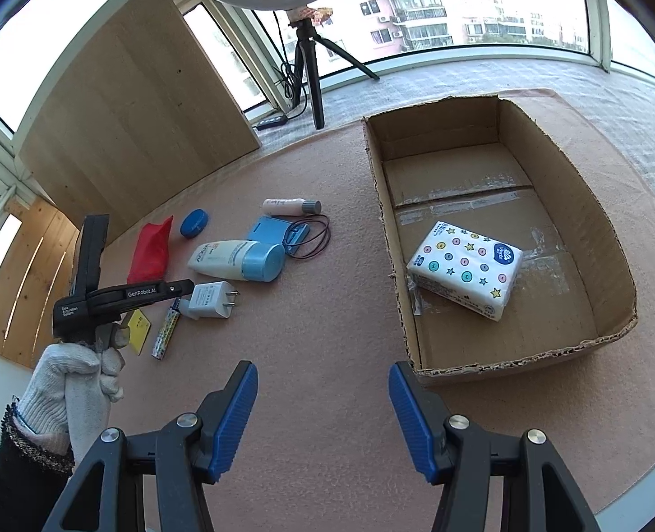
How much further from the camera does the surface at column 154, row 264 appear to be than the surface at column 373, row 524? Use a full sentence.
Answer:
The surface at column 154, row 264 is more remote from the camera than the surface at column 373, row 524 by 201 mm.
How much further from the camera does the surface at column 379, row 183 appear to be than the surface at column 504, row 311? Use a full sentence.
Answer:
The surface at column 379, row 183 is more remote from the camera than the surface at column 504, row 311 by 47 mm.
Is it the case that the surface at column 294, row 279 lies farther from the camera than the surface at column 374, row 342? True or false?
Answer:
True
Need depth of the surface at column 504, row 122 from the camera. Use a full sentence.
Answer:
The surface at column 504, row 122 appears at a camera distance of 227 mm.
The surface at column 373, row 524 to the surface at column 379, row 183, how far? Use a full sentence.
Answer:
As the crow flies, the surface at column 373, row 524 to the surface at column 379, row 183 is 261 mm.
